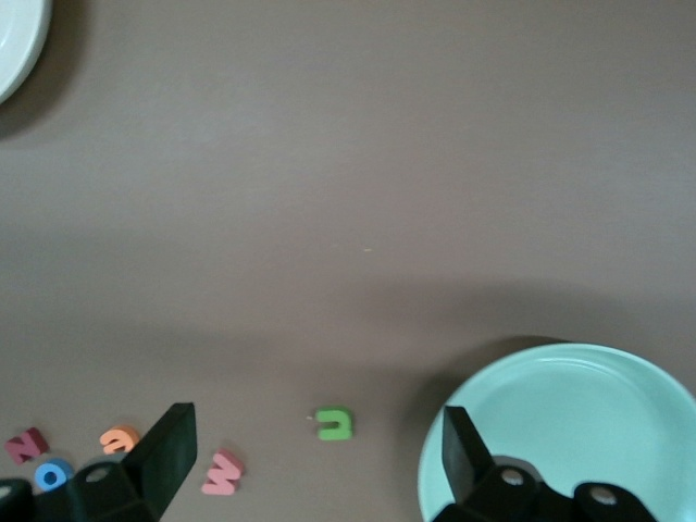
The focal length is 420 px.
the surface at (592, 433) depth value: 297 millimetres
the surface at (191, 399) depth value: 320 millimetres
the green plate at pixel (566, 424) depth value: 298 millimetres
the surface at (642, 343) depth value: 294 millimetres
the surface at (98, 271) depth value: 313 millimetres
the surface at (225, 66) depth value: 290 millimetres
